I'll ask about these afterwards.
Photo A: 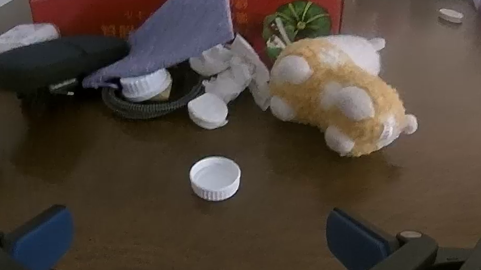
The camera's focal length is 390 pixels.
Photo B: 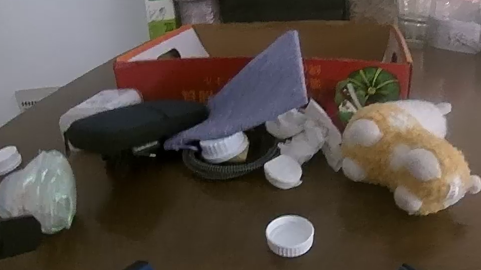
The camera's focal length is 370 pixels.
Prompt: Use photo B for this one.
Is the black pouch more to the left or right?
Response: Left

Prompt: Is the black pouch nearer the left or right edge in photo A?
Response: Left

